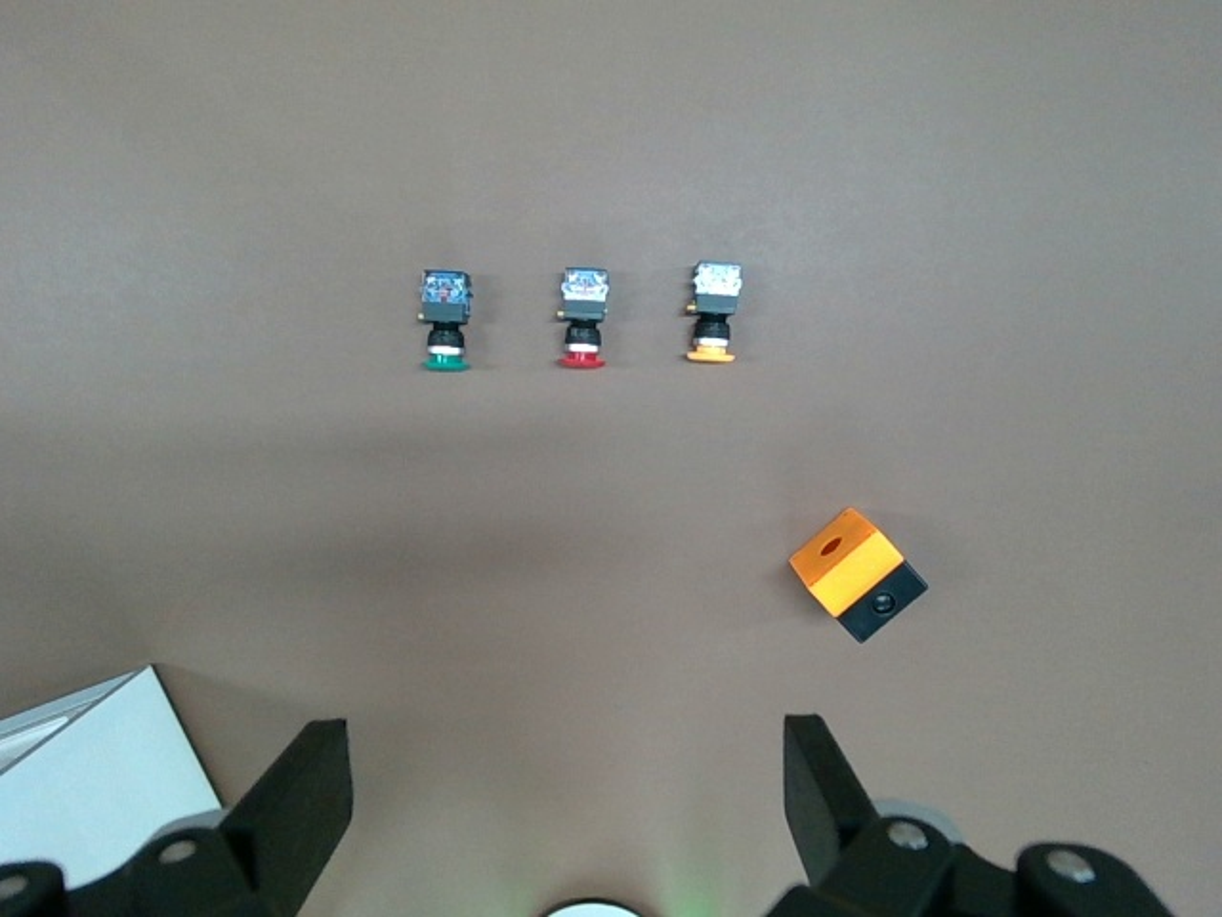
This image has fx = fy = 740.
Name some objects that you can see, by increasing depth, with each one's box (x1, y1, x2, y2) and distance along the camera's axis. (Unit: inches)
- white box: [0, 667, 220, 888], 22.2 in
- orange and black block: [790, 508, 928, 642], 22.7 in
- orange and black block: [685, 262, 743, 363], 22.8 in

